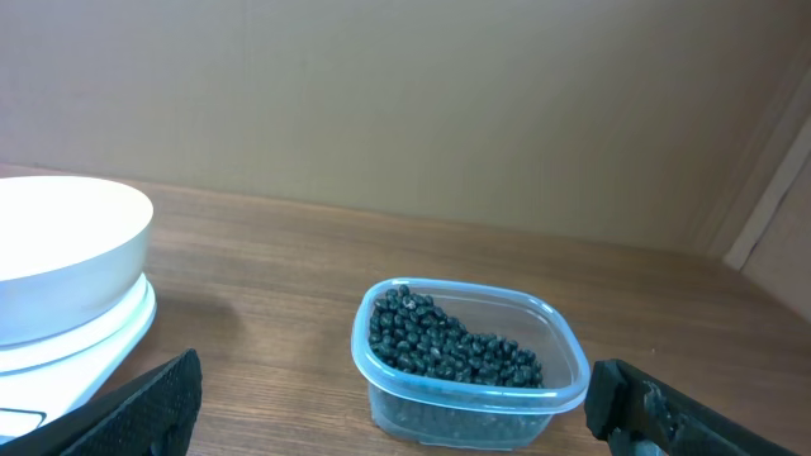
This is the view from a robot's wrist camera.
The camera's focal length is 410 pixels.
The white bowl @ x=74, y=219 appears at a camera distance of 356 mm.
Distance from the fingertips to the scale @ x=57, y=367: 297 mm.
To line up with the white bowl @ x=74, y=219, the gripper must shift left.
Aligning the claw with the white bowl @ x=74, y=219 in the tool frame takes 289 mm left and 71 mm down.
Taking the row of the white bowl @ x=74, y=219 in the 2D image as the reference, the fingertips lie below it.
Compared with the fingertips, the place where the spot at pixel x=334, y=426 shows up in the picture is lower.
